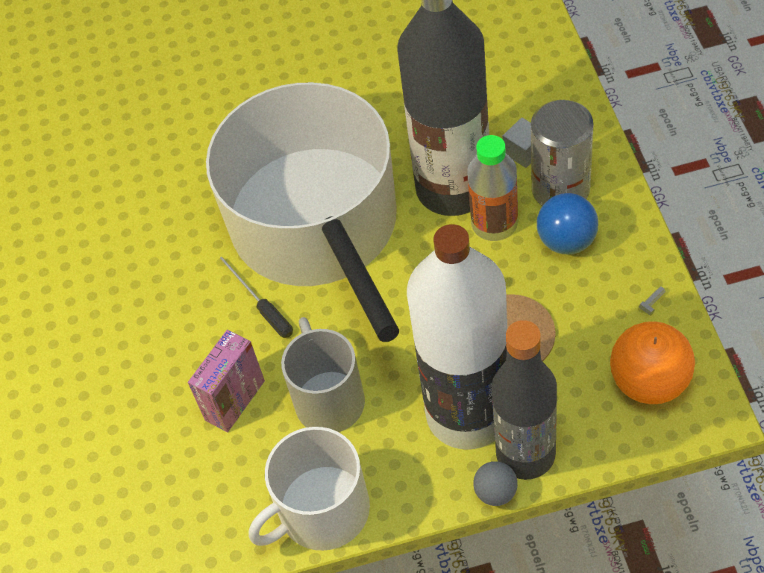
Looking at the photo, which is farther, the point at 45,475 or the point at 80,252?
the point at 80,252

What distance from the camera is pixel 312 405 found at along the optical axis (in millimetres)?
1340

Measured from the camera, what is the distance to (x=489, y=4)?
5.572ft

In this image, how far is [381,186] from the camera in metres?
1.430

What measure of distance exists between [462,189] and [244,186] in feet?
0.867

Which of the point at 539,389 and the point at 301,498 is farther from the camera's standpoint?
the point at 301,498

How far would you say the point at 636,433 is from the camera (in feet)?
4.448

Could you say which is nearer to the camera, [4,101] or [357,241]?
[357,241]

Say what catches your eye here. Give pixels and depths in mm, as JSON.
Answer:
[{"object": "ball", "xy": [495, 483], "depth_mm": 1296}, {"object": "screwdriver", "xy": [268, 310], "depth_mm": 1462}]

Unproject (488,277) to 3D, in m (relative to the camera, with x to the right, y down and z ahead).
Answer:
(0.092, -0.008, 1.166)

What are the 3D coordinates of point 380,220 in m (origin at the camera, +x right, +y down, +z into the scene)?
(-0.001, -0.072, 1.467)

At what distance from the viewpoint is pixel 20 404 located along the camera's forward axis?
4.746 feet

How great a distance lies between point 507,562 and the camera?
6.862ft

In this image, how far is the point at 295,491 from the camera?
53.30 inches

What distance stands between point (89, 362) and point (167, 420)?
0.121m

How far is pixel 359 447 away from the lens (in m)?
1.378

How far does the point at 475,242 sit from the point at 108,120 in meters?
0.492

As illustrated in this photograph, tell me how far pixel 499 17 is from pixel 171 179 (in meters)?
0.458
